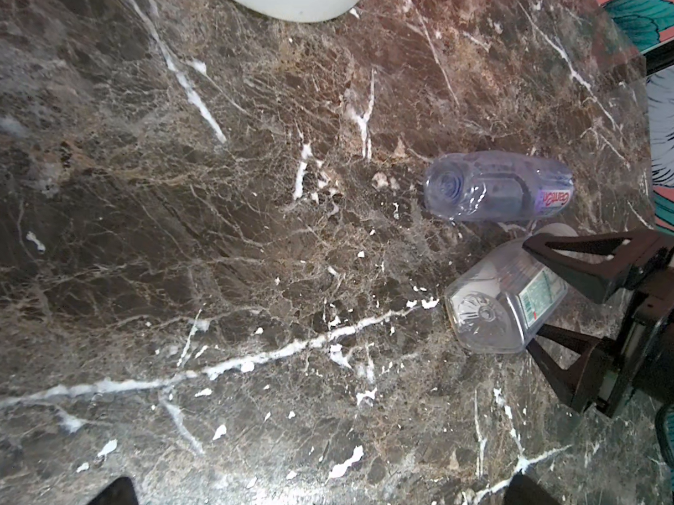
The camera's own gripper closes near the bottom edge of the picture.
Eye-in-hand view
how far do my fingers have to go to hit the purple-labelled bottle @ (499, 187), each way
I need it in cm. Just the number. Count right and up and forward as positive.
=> (14.3, 2.1, 22.3)
